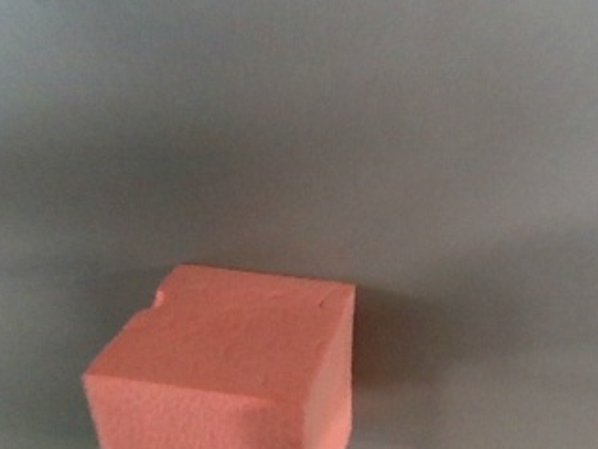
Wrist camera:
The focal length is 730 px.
For this image, determine the depth of the surface at <512, 6>. Use cm.
~18.9 centimeters
How far does the camera sit from the surface at <525, 170> in cm?
~20.5 centimeters
I'm wondering how far the surface at <525, 170> is from the surface at <348, 322>. Use cm.
~7.1 centimeters
Range to the surface at <548, 320> in cm?
~22.2 centimeters
Estimate depth: the surface at <348, 322>. Use cm.
~22.8 centimeters
